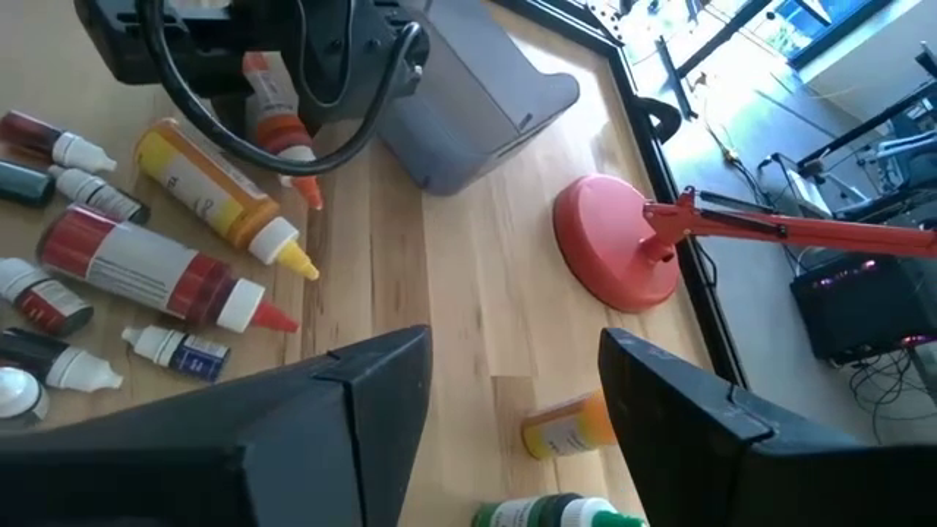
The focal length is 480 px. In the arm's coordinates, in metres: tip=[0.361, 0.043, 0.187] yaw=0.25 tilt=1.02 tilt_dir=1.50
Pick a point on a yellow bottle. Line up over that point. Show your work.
Yellow bottle: pixel (191, 169)
Spot straight below the gripper: (327, 476)
Gap right in the picture ~ -0.111 m
Gap up in the picture ~ 0.143 m
Picture right, in the arm's axes = (cos(yaw), sin(yaw)) = (cos(0.25), sin(0.25)) = (0.969, 0.247)
Picture up, in the arm's axes = (-sin(yaw), cos(yaw)) = (-0.247, 0.969)
Move = gap right * picture right + gap up * picture up = -0.111 * (0.969, 0.247) + 0.143 * (-0.247, 0.969) = (-0.143, 0.111) m
New position = tip + move = (0.361, 0.043) + (-0.143, 0.111) = (0.218, 0.154) m
Length of the move = sqrt((-0.143)**2 + 0.111**2) = 0.181 m
Lined up already (within 0.02 m)? 0.181 >= 0.02, so no
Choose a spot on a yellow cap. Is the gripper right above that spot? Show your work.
Yellow cap: pixel (290, 258)
Spot straight below the gripper: (327, 476)
Gap right in the picture ~ -0.048 m
Gap up in the picture ~ 0.111 m
Picture right, in the arm's axes = (cos(yaw), sin(yaw)) = (cos(0.25), sin(0.25)) = (0.969, 0.247)
Picture up, in the arm's axes = (-sin(yaw), cos(yaw)) = (-0.247, 0.969)
Move = gap right * picture right + gap up * picture up = -0.048 * (0.969, 0.247) + 0.111 * (-0.247, 0.969) = (-0.074, 0.096) m
New position = tip + move = (0.361, 0.043) + (-0.074, 0.096) = (0.287, 0.139) m
Length of the move = sqrt((-0.074)**2 + 0.096**2) = 0.121 m
Lined up (within 0.02 m)? 0.121 >= 0.02, so no
